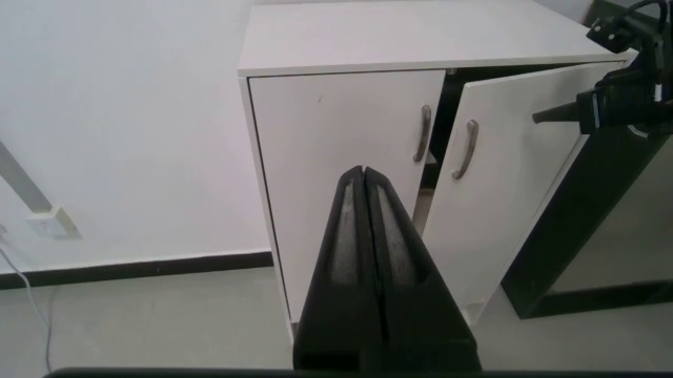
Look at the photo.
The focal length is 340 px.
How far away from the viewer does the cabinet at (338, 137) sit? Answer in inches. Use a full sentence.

The z-distance from the camera to the cabinet at (338, 137) is 19.9 in.

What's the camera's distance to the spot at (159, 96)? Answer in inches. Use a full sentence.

The spot at (159, 96) sits 29.5 in from the camera.

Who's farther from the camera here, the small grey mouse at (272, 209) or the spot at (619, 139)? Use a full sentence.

I don't see any small grey mouse in this image.

